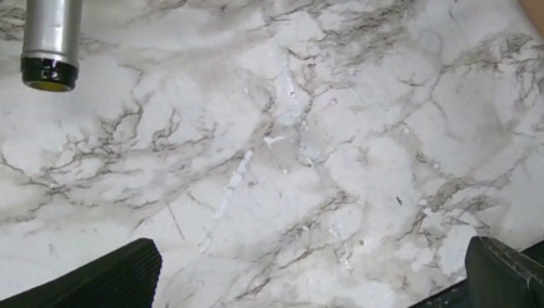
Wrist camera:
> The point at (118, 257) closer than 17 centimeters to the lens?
yep
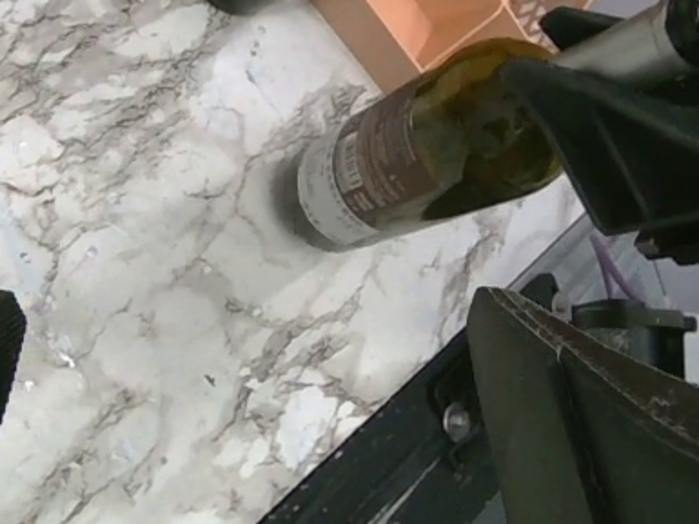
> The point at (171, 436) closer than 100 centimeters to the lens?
yep
